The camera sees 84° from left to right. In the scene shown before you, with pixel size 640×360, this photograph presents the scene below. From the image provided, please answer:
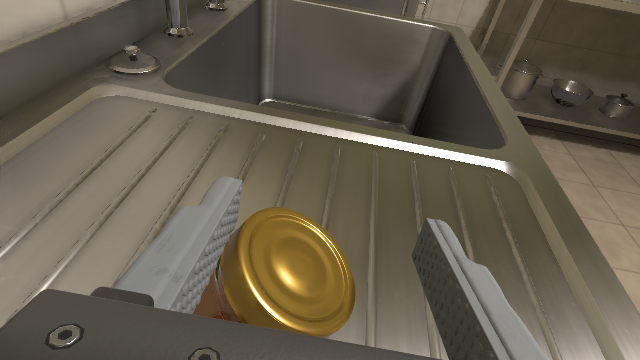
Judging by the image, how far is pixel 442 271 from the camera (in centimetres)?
12.3

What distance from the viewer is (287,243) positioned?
154 mm

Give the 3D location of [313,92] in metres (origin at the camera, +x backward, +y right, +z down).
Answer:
(-1.044, -0.019, -0.256)

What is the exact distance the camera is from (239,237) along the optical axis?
139 mm

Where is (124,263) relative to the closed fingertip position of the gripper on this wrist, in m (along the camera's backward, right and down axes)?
(-0.112, -0.149, 0.045)

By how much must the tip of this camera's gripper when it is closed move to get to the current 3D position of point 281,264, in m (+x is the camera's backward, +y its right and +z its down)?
(0.008, -0.020, 0.017)

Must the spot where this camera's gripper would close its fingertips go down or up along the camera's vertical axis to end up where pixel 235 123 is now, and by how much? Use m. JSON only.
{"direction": "up", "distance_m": 0.085}

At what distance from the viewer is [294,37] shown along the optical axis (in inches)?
37.81

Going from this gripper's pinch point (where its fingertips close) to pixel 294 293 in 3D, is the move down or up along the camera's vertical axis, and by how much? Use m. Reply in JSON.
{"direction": "down", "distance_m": 0.028}

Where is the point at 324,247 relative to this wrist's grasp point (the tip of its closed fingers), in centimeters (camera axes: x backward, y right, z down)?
(-1.5, -0.2, 1.5)

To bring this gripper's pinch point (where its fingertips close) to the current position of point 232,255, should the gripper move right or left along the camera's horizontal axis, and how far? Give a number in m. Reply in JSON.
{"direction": "left", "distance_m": 0.038}

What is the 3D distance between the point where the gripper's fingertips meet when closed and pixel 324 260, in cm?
2.2

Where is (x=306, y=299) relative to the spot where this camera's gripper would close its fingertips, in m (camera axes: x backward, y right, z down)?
(0.011, -0.010, 0.030)

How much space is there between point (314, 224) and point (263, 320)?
0.183ft

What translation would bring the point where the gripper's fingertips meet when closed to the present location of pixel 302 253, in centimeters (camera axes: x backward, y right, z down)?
(-0.3, -1.2, 1.5)

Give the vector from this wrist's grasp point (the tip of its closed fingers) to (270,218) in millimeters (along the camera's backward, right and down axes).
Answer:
(-5, -26, 0)

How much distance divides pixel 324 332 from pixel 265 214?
5.4 centimetres

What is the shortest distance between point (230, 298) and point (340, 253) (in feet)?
0.187

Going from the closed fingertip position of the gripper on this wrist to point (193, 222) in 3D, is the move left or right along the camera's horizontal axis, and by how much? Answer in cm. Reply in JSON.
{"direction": "left", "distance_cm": 4.3}

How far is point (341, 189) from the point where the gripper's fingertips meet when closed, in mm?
215
